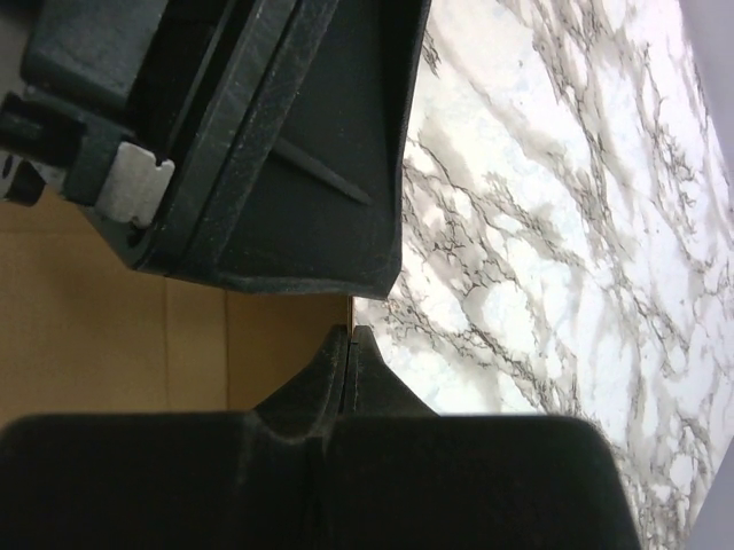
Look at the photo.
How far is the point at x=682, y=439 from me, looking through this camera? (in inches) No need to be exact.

Around 19 in.

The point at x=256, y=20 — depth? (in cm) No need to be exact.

Around 6 cm.

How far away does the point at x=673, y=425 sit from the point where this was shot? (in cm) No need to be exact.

Around 46 cm.

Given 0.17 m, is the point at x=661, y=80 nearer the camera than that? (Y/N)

N.

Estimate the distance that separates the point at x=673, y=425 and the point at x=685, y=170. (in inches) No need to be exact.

Around 10 in.

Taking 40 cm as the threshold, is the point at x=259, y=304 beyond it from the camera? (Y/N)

N.

